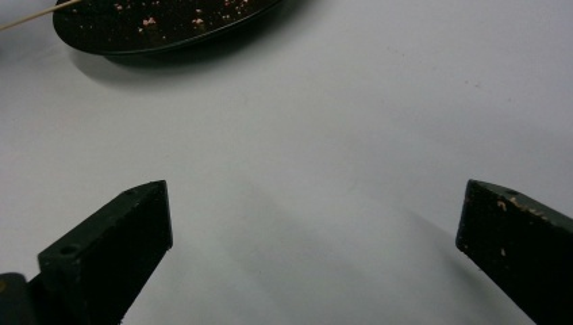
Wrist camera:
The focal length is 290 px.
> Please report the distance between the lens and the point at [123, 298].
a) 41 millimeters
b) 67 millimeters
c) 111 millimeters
b
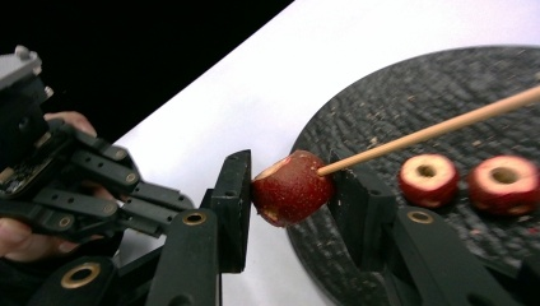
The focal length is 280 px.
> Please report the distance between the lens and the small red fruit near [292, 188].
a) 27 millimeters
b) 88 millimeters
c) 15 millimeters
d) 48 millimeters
b
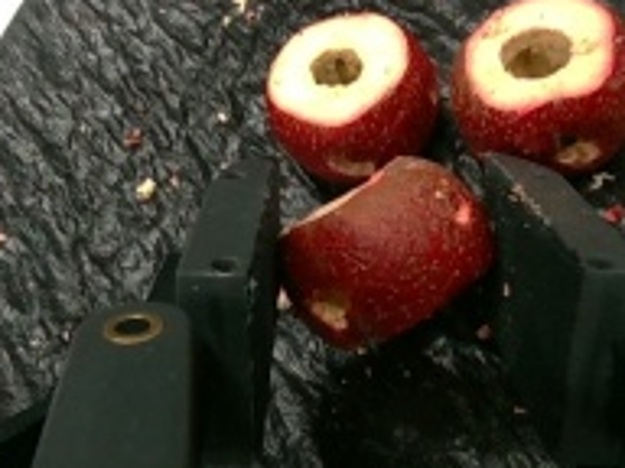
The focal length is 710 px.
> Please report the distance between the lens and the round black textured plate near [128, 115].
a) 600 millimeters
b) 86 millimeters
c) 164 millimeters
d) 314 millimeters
c
